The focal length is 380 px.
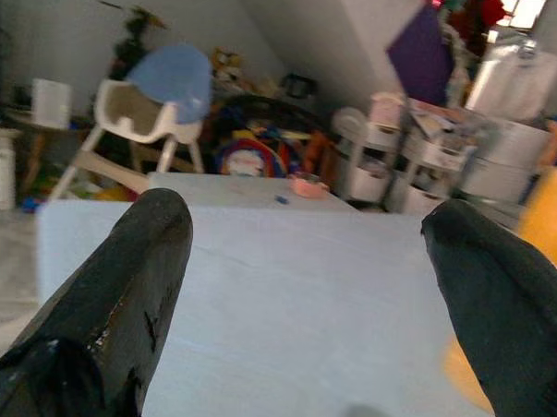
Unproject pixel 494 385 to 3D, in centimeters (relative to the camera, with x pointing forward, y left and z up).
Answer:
(7.3, -4.2, -3.4)

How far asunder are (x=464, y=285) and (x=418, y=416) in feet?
0.549

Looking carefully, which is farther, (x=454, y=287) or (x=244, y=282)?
(x=244, y=282)

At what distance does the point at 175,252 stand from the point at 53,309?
31 millimetres

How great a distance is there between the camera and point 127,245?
70 millimetres

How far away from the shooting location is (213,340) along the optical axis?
0.731 feet

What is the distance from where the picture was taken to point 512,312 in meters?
0.068

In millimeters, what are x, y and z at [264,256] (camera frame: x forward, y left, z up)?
(339, 12, -43)

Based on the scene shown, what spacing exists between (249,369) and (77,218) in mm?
202

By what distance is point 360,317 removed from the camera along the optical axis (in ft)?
0.963

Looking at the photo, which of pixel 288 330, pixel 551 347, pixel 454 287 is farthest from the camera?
pixel 288 330

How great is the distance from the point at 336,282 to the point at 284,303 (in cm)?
7.0

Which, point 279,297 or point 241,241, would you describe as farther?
point 241,241

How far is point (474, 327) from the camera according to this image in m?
0.079

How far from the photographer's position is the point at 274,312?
0.269 m

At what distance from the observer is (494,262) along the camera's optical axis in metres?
0.073

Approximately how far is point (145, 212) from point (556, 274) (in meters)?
0.080

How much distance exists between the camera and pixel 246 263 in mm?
320

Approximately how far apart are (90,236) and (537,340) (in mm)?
309

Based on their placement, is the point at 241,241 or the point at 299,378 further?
the point at 241,241

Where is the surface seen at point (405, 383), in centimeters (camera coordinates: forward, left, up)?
(23.4, -7.9, -10.9)

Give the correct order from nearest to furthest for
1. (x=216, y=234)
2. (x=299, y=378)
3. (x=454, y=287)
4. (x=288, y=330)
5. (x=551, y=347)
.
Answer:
(x=551, y=347) < (x=454, y=287) < (x=299, y=378) < (x=288, y=330) < (x=216, y=234)

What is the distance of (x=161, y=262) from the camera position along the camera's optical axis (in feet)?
0.252
